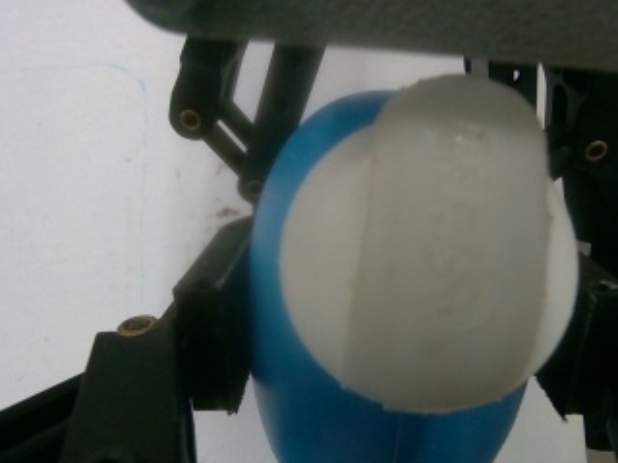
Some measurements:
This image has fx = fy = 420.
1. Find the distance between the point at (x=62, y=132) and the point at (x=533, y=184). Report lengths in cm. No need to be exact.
Looks like 35 centimeters.
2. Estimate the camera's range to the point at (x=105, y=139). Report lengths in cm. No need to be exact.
32 centimeters.
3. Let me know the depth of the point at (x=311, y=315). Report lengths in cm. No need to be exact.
7 centimeters or so.
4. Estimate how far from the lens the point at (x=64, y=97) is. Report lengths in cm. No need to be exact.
Looks like 33 centimeters.
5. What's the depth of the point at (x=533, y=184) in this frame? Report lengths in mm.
58 millimeters, roughly.
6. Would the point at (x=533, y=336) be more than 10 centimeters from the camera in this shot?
no
